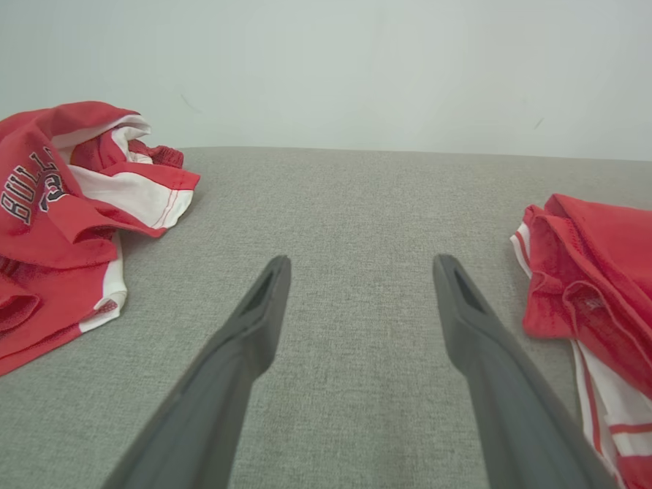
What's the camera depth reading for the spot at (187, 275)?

~0.251m

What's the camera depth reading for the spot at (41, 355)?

~0.209m

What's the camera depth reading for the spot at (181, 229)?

~0.298m

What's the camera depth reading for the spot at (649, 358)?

~0.140m

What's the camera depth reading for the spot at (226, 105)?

~0.601m

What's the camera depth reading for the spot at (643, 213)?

~0.201m

